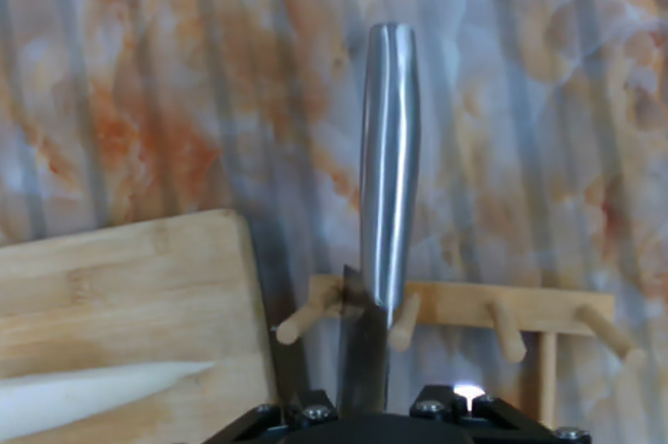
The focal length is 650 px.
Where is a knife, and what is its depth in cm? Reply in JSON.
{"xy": [371, 286], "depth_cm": 26.9}
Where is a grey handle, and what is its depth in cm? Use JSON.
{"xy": [391, 87], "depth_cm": 26.2}
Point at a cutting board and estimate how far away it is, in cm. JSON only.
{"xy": [134, 293], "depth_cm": 35.4}
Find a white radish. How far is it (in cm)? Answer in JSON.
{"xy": [16, 407], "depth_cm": 33.7}
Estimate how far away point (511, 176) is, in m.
0.35
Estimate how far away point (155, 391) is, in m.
0.35
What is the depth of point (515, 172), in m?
0.35
